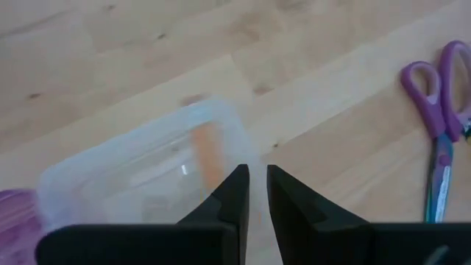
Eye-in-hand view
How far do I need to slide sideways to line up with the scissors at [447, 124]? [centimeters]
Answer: Roughly 18.4 cm to the right for the scissors at [447, 124].
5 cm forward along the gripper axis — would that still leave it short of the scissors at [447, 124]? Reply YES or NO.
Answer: YES
